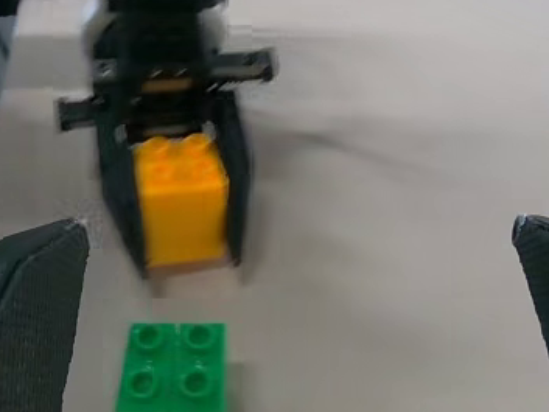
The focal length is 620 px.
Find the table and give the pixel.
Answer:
[454, 111]

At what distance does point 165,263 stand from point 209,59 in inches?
3.28

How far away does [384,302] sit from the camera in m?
0.235

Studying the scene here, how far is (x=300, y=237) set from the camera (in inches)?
10.26

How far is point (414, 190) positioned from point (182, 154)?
109 mm

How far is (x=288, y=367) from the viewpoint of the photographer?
8.44 inches

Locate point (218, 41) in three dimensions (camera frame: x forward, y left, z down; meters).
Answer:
(0.249, 0.023, -0.068)

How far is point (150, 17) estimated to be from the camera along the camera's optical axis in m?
0.224

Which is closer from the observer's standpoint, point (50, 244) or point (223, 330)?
point (50, 244)

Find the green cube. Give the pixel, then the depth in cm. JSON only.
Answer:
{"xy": [170, 395], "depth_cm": 17.1}

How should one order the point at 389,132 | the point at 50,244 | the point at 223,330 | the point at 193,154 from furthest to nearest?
the point at 389,132 > the point at 193,154 > the point at 223,330 > the point at 50,244

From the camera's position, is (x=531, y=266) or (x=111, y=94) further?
(x=111, y=94)

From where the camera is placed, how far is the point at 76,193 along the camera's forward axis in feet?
0.923

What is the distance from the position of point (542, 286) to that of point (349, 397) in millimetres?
122

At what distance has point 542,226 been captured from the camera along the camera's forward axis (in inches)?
3.84

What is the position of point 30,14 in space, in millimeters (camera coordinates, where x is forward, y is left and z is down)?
(422, 175, -137)

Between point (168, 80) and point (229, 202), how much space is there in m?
0.054

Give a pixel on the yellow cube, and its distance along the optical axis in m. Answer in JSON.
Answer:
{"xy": [176, 199], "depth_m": 0.225}

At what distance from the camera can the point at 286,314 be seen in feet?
0.755

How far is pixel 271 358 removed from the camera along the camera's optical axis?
217mm
